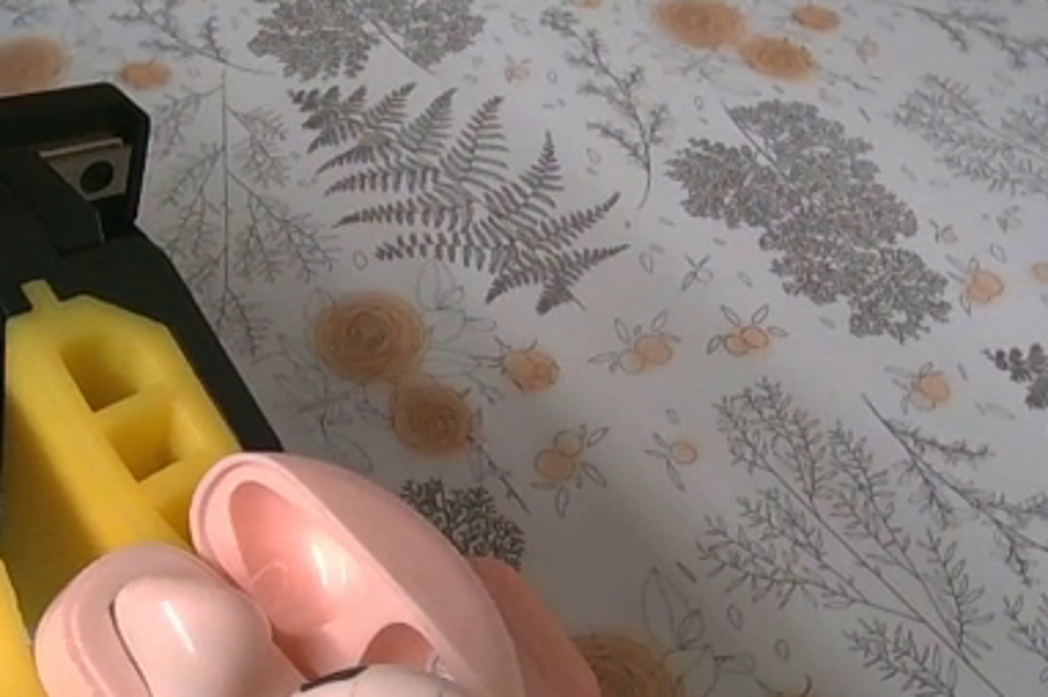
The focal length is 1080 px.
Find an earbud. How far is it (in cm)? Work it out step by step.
Pixel: (198, 638)
Endpoints: (145, 679), (270, 629)
Size in pixels = √((270 − 145)² + (679 − 629)²) = 135 px
Actual size ≈ 1.3 cm
Depth = focal length × actual size / size in pixels = 1080 × 1.3 / 135 = 10.4 cm
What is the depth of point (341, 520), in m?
0.11
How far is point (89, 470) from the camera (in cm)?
12.9
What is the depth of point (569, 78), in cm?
46.6
